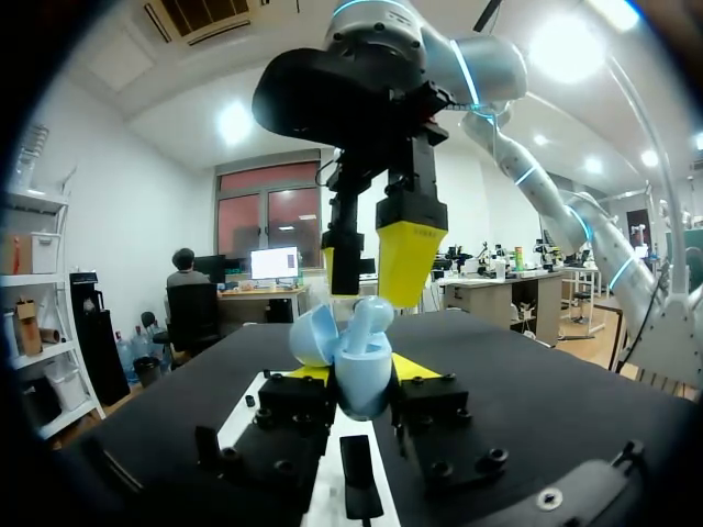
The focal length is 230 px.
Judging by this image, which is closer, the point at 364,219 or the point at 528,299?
the point at 528,299

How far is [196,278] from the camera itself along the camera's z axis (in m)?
1.38

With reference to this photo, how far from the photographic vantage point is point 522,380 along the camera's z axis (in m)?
0.22

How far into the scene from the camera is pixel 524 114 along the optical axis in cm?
166.1

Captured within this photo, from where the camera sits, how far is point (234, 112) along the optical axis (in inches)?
64.71

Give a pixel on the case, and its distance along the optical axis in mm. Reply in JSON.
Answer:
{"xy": [357, 354], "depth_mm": 82}

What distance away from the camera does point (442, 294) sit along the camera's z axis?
1.93 m

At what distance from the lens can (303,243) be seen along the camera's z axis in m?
2.92

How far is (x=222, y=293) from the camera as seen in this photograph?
1871 mm

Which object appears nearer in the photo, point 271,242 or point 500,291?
point 500,291

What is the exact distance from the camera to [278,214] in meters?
2.90

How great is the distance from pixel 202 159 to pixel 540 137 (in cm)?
455.9

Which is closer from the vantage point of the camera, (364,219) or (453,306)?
(453,306)

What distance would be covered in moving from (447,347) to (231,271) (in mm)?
3071

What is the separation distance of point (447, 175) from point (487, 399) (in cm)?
300.0

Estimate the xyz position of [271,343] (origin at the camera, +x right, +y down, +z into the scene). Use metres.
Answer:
(-0.205, 0.170, 0.479)

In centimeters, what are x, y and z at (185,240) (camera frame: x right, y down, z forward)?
(-230.1, -35.8, 234.7)

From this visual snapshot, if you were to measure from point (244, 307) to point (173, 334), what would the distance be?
1.16 metres
